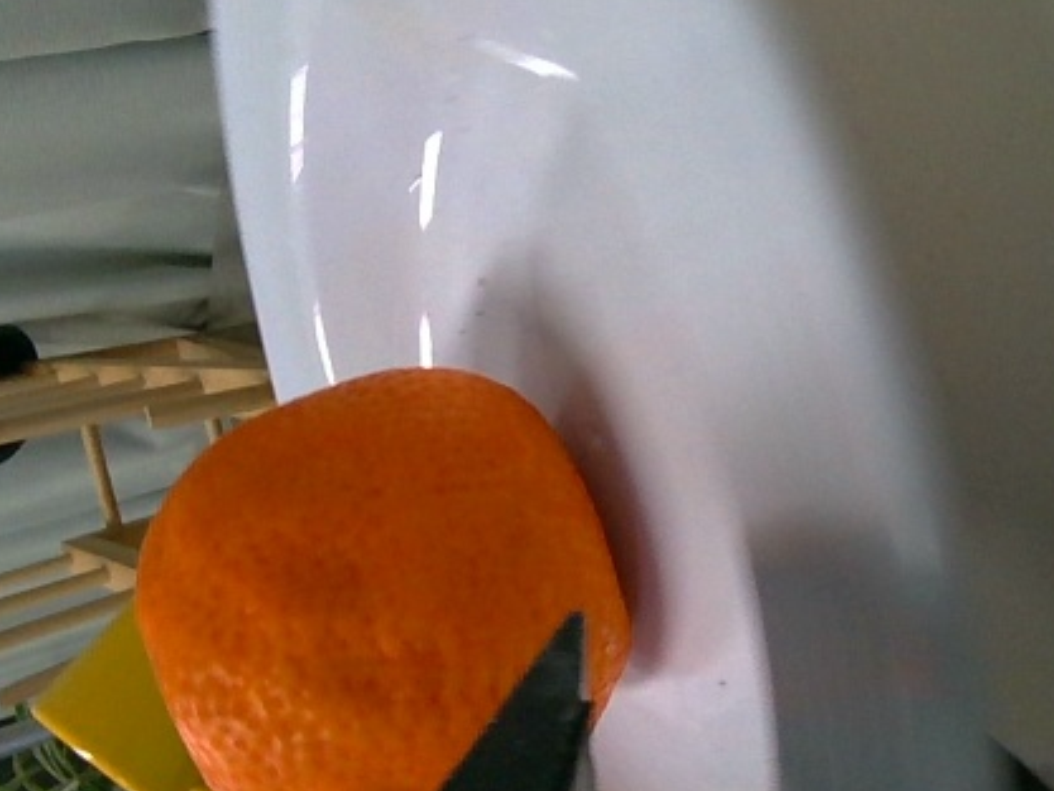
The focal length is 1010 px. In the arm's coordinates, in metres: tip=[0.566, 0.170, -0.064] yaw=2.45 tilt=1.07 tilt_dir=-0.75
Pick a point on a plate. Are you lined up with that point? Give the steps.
Plate: at (532, 157)
Spot straight below the gripper: (687, 635)
Offset right in the picture: about -0.067 m
Offset up in the picture: about 0.032 m
Picture right, in the arm's axes = (cos(yaw), sin(yaw)) = (cos(2.45), sin(2.45)) = (-0.770, 0.638)
Picture up, in the arm's axes = (-sin(yaw), cos(yaw)) = (-0.638, -0.770)
Move = offset right * picture right + offset up * picture up = -0.067 * (-0.770, 0.638) + 0.032 * (-0.638, -0.770) = (0.031, -0.067) m
New position = tip + move = (0.566, 0.170) + (0.031, -0.067) = (0.597, 0.103) m
Length of the move = sqrt(0.031^2 + (-0.067)^2) = 0.074 m
Lined up (within 0.02 m)? 0.074 >= 0.02, so no
